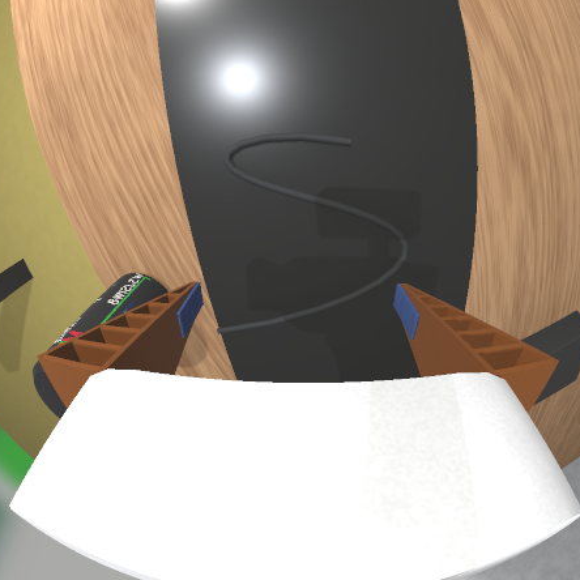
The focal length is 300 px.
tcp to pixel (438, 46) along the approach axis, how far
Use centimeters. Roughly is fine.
about 8 cm
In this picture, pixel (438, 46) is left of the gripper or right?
right
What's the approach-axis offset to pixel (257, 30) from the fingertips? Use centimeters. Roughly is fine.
about 8 cm
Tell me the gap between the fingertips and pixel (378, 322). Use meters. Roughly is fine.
about 0.13 m
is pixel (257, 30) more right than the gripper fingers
no
